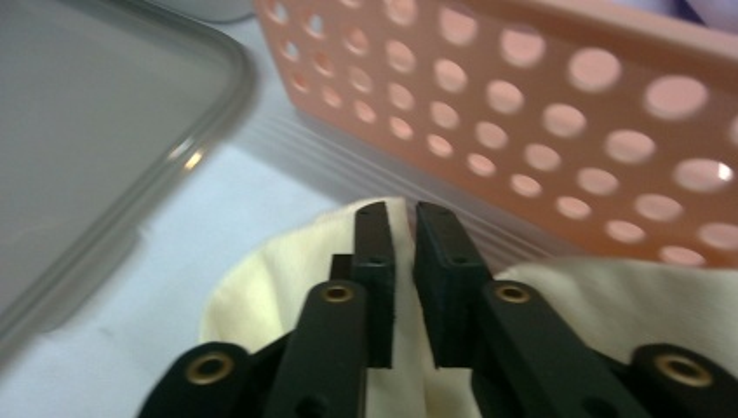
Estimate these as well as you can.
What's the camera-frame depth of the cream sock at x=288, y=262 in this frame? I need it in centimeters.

10.2

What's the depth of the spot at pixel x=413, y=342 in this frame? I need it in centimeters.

9.1

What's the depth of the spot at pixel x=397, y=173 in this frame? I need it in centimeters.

14.8

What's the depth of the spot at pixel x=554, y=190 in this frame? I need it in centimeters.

11.0

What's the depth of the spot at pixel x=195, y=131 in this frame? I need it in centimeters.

16.2

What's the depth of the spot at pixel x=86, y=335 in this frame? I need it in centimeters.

12.5

